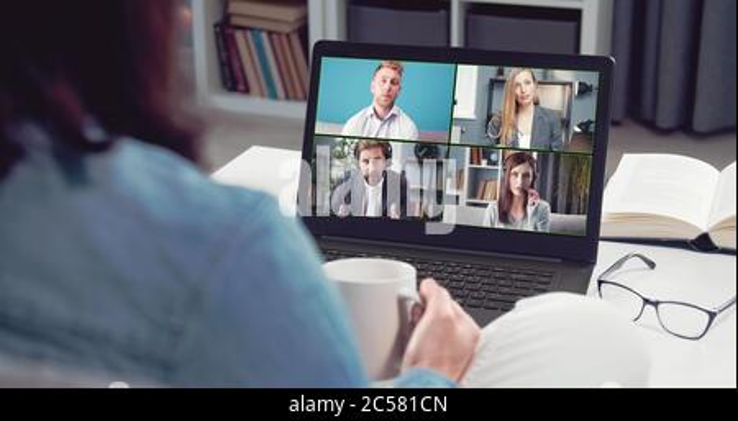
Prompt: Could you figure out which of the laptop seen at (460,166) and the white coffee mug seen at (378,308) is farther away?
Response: The laptop.

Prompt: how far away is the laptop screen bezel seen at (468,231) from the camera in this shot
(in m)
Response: 2.06m.

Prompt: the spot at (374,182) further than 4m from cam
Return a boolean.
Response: False

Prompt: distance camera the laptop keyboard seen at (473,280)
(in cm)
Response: 201cm.

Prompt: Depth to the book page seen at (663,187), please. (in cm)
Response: 223cm.

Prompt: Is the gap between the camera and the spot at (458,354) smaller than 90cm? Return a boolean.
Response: False

